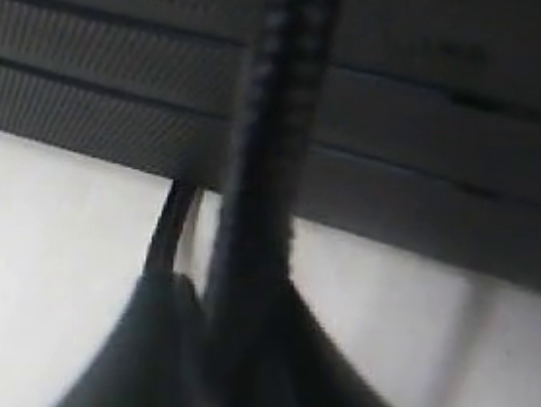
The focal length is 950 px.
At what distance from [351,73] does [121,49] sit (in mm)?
51

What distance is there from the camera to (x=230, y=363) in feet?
0.335

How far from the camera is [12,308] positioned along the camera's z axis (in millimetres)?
282

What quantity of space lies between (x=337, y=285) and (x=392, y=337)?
0.020 m

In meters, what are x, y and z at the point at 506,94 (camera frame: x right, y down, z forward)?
(0.037, -0.017, 0.150)

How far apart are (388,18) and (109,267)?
0.159 m

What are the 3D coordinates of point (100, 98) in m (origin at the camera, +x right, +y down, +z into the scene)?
(-0.040, -0.025, 0.222)

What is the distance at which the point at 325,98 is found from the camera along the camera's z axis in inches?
6.94

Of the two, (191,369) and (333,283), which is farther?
(333,283)

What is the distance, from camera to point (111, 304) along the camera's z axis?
10.85 inches

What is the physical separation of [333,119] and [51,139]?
0.392ft

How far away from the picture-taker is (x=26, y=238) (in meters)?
0.288

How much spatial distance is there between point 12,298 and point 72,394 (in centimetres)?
20.7

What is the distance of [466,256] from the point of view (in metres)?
0.238

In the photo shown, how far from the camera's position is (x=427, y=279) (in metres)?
0.258

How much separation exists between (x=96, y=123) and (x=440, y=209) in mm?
91

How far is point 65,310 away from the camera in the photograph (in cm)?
27.8

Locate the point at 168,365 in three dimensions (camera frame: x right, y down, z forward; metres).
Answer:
(-0.010, 0.015, 0.091)

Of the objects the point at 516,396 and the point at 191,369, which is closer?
the point at 191,369

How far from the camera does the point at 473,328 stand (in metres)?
0.251
